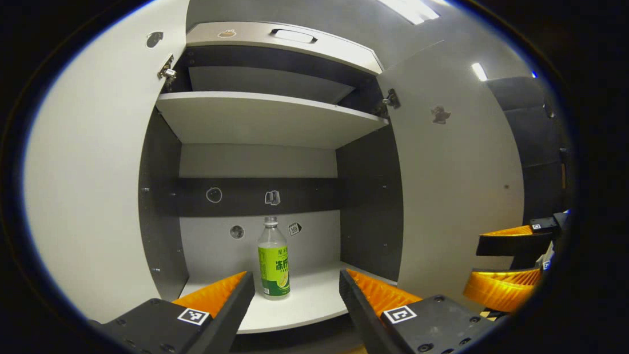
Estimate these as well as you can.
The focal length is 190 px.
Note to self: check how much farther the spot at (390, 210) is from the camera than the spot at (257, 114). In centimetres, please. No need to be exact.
Approx. 6 cm.
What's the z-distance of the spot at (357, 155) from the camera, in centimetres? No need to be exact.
Approx. 54 cm.
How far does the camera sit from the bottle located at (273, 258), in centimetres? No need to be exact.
Approx. 32 cm.
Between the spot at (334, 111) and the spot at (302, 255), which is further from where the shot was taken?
The spot at (302, 255).
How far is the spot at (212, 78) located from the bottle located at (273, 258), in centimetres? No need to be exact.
Approx. 54 cm.
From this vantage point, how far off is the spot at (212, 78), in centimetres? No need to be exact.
Approx. 38 cm.
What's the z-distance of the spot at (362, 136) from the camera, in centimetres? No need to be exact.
Approx. 51 cm.
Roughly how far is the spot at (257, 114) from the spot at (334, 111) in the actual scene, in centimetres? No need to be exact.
Approx. 16 cm.
